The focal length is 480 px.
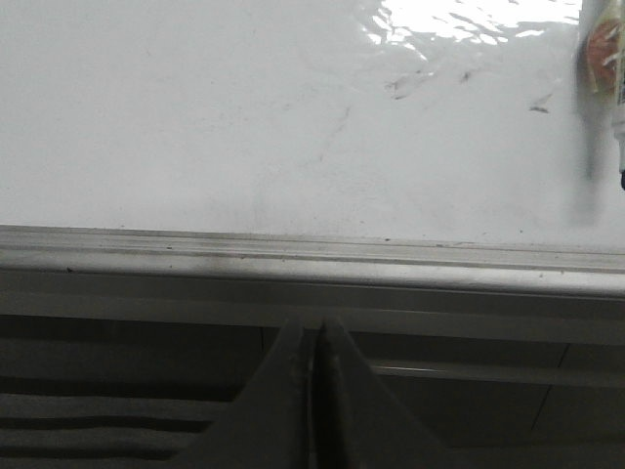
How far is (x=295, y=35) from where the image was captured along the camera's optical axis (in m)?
0.22

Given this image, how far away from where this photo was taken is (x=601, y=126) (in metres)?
0.20

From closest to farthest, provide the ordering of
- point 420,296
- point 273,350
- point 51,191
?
point 273,350
point 420,296
point 51,191

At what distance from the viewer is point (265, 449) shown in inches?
2.50

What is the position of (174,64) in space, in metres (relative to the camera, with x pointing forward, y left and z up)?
(0.225, 0.064, 0.070)

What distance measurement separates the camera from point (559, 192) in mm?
202

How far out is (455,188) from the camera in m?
0.21

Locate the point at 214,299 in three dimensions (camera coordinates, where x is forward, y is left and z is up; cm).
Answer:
(20.5, 4.2, -3.6)

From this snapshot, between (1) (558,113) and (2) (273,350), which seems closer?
(2) (273,350)

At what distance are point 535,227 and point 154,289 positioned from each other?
0.16m

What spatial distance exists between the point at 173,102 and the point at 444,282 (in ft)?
0.48

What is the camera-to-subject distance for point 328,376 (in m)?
0.09

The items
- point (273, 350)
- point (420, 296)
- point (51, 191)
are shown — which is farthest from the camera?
point (51, 191)

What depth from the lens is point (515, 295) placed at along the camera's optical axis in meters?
0.20

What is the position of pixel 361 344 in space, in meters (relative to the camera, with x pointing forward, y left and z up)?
(0.216, -0.022, -0.058)

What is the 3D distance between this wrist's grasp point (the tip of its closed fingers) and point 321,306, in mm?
86

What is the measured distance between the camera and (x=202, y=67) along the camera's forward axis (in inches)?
8.81

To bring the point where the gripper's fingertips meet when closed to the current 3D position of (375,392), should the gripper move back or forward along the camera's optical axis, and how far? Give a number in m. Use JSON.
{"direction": "back", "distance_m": 0.036}

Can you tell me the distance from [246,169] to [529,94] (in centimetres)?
12.7

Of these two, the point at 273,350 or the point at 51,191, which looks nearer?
the point at 273,350

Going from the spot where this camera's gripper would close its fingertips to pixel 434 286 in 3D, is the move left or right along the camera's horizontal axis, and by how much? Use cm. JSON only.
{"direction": "right", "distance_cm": 5.1}

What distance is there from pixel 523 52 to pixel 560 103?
0.03 meters

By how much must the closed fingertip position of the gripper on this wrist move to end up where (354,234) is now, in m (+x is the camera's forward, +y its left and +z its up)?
(0.091, -0.018, 0.024)

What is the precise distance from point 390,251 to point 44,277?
0.15 meters

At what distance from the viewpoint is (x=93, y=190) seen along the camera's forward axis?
0.22 m

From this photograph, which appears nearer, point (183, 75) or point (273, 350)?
point (273, 350)

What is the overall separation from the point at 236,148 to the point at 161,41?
0.207ft
